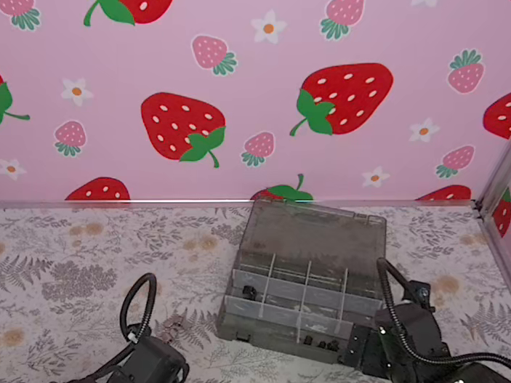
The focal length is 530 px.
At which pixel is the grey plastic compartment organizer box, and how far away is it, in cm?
(311, 262), 114.9 cm
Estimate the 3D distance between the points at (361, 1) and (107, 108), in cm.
51.8
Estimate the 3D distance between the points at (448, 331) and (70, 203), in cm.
87.1
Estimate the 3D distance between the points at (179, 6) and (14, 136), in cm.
45.1
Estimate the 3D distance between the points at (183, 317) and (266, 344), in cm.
16.9
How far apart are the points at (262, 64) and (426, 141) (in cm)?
41.1
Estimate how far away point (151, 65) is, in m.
1.004
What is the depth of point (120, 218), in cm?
121.5
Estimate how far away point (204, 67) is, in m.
1.013
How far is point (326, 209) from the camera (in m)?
1.229
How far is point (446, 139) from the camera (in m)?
1.149
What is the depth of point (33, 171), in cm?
120.1
